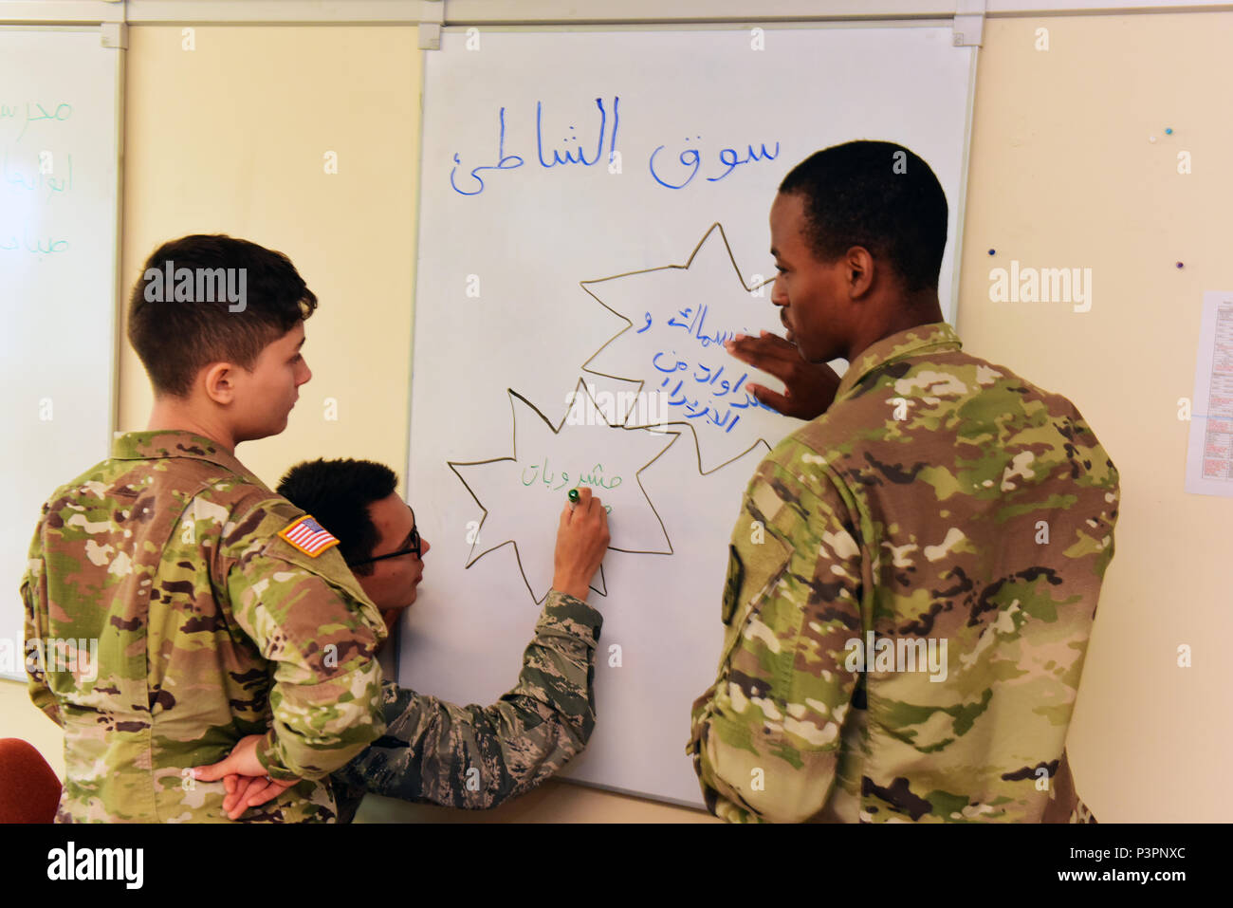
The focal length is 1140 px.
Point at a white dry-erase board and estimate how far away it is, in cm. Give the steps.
Pixel: (621, 316)
Opposite edges: (492, 698), (708, 32)
Span in pixels = sqrt((708 - 492)^2 + (698 - 32)^2) = 700 px
Actual span: about 94.6 cm
Depth = focal length * actual span / span in pixels = 1140 * 94.6 / 700 = 154.1 cm
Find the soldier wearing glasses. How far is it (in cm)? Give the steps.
Pixel: (424, 719)
Opposite edges: (361, 460), (528, 786)
Span in pixels = sqrt((528 - 361)^2 + (786 - 460)^2) = 366 px
Actual span: about 47.5 cm
Depth = focal length * actual span / span in pixels = 1140 * 47.5 / 366 = 148.0 cm
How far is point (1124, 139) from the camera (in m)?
1.377
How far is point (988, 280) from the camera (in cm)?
142.5
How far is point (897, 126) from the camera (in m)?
1.417
